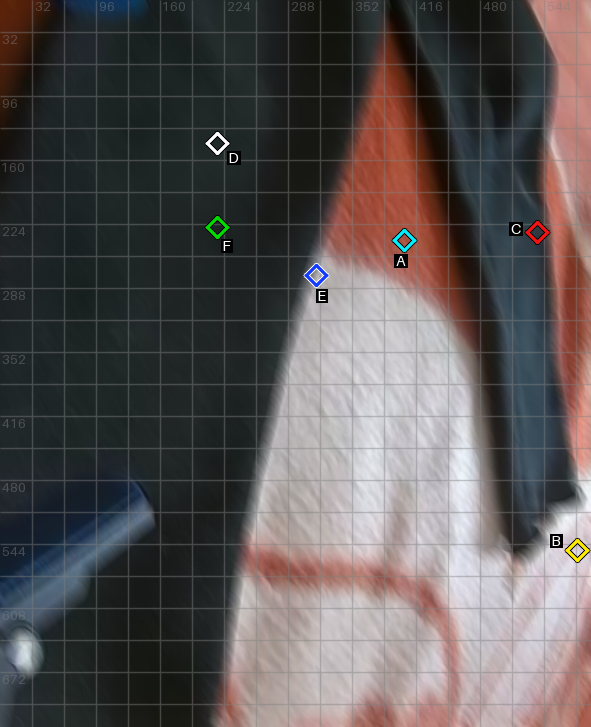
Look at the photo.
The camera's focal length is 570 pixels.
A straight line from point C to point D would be 11 in long.
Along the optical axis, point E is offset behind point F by 2 in.
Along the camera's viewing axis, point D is 7 in out.
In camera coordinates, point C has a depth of 15 in.
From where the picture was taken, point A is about 11 in away.
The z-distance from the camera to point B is 19 in.
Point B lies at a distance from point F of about 19 in.
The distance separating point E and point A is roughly 3 in.
